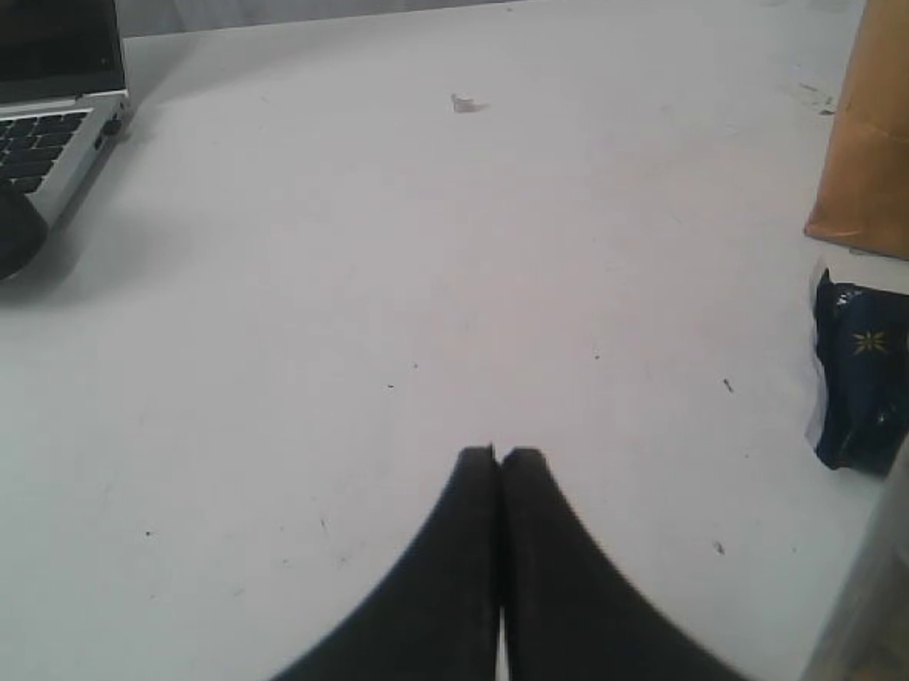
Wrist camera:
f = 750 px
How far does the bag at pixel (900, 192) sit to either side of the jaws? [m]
Estimate: 0.182 m to the right.
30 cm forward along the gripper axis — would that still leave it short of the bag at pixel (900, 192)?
no
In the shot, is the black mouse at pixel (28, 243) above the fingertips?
Yes.
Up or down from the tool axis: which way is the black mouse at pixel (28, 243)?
You'd move down.
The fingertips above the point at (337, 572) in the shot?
Yes.
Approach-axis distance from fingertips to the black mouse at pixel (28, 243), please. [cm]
I'd say 28.0 cm.
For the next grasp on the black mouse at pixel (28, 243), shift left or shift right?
It's left for the black mouse at pixel (28, 243).
